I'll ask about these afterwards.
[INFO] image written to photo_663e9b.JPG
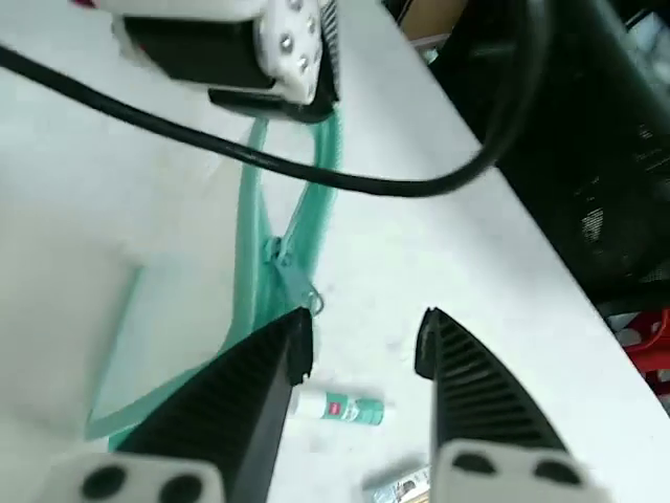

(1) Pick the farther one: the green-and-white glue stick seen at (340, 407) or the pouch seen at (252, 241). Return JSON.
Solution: {"estimate": "green-and-white glue stick"}
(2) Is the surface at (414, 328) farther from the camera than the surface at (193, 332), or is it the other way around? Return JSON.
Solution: {"estimate": "surface at (414, 328)"}
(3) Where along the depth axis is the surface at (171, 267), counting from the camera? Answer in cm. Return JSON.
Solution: {"estimate_cm": 34.3}
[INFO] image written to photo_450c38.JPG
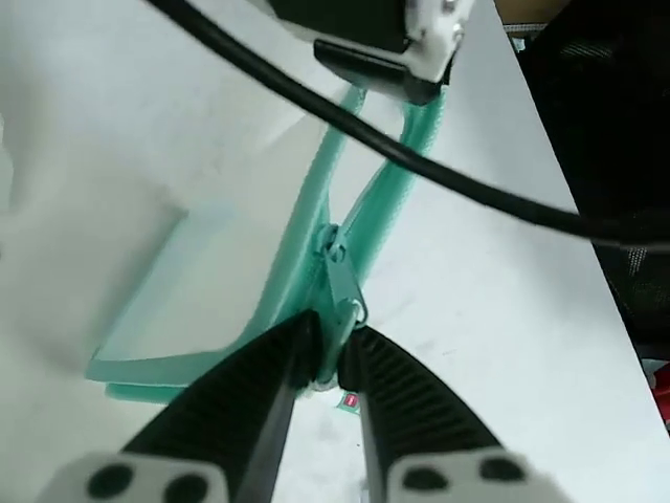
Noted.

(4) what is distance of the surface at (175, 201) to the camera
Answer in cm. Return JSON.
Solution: {"estimate_cm": 30.3}
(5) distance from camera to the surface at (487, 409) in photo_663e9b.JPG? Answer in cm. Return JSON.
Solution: {"estimate_cm": 9.2}
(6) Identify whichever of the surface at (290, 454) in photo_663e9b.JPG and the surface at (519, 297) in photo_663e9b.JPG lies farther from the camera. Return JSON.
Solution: {"estimate": "surface at (519, 297) in photo_663e9b.JPG"}
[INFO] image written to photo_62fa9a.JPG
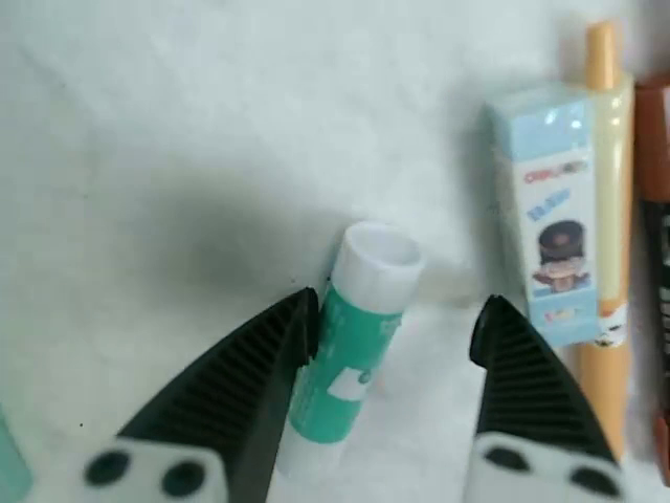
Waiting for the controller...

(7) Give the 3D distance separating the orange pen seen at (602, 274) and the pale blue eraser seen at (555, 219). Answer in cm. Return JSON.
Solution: {"estimate_cm": 2.2}
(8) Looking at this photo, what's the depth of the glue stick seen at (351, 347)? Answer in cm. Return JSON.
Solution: {"estimate_cm": 12.8}
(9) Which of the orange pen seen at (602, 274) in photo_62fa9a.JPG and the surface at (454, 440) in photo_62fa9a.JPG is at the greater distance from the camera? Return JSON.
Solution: {"estimate": "surface at (454, 440) in photo_62fa9a.JPG"}
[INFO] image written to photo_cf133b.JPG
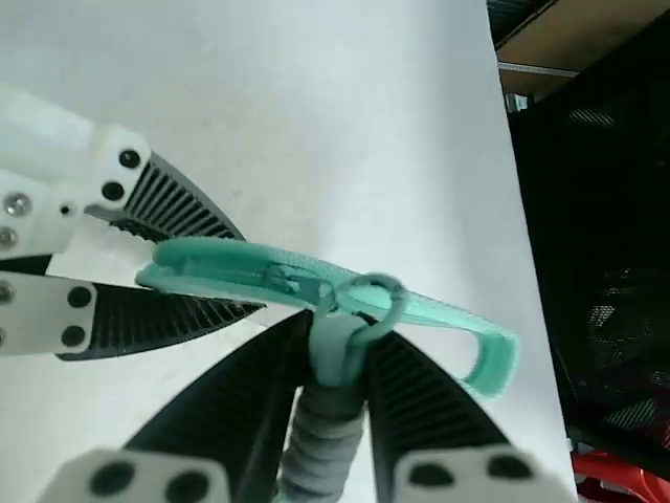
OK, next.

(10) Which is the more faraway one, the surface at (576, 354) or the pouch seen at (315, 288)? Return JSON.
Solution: {"estimate": "surface at (576, 354)"}
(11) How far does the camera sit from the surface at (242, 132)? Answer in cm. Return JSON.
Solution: {"estimate_cm": 35.5}
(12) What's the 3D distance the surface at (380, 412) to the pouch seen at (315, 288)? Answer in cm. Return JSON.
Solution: {"estimate_cm": 5.1}
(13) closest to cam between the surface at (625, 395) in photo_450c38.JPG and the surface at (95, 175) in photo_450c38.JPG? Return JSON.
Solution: {"estimate": "surface at (95, 175) in photo_450c38.JPG"}
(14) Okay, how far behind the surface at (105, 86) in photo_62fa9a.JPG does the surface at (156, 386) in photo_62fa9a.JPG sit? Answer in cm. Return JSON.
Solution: {"estimate_cm": 4.6}
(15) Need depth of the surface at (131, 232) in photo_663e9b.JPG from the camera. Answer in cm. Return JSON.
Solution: {"estimate_cm": 34.0}
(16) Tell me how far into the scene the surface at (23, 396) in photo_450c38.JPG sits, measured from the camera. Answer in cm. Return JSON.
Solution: {"estimate_cm": 25.5}
